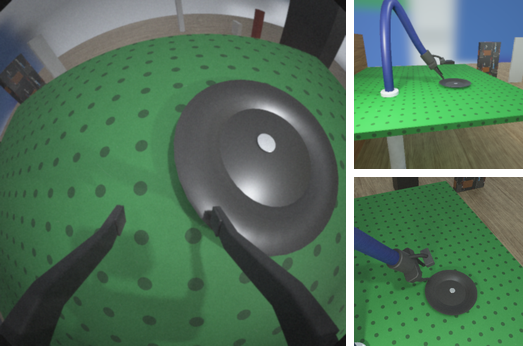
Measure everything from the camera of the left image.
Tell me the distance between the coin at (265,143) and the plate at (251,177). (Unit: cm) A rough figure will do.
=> 4
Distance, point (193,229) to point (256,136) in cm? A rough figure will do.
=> 11
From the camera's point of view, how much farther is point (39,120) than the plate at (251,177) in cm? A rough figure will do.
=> 10
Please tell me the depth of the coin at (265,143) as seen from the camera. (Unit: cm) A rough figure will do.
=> 13
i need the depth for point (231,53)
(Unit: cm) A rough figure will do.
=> 20
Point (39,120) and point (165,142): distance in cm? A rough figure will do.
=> 32
